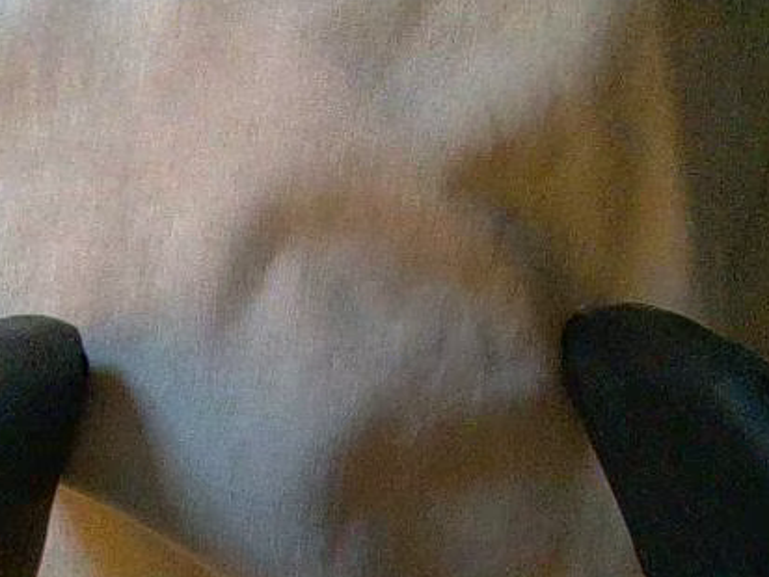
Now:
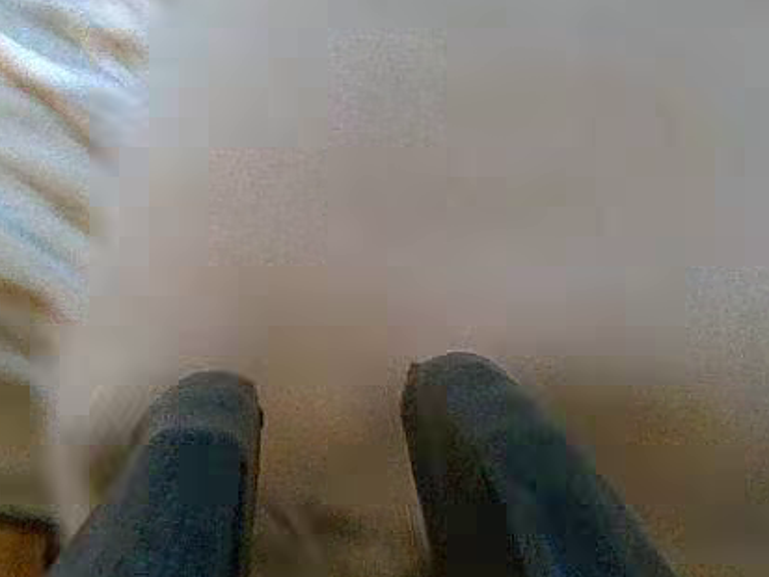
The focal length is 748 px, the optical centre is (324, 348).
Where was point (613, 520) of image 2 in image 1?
on the gripper
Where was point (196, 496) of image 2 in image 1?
on the gripper
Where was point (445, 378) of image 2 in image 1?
on the gripper
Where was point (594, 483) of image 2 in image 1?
on the gripper
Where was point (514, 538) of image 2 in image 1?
on the gripper
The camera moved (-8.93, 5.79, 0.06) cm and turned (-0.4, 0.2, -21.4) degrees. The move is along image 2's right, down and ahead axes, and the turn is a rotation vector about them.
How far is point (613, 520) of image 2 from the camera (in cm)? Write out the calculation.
Match in image 1: it moves with the camera, so can't triangulate
Estimated depth ≈ 6.4 cm
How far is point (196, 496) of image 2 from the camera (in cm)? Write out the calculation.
Match in image 1: it moves with the camera, so can't triangulate
Estimated depth ≈ 6.4 cm
